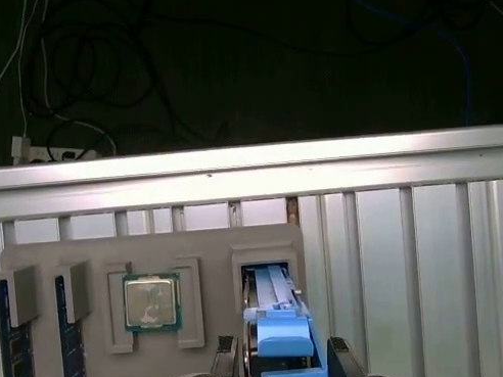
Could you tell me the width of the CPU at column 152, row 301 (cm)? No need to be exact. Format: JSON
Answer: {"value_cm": 4}
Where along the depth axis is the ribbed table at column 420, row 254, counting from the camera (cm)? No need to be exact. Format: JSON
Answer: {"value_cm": 28}
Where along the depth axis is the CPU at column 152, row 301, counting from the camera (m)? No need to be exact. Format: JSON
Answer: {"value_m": 0.26}
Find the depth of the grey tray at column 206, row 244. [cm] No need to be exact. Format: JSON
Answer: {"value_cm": 28}
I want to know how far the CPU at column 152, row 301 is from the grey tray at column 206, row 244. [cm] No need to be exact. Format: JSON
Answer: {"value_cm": 5}
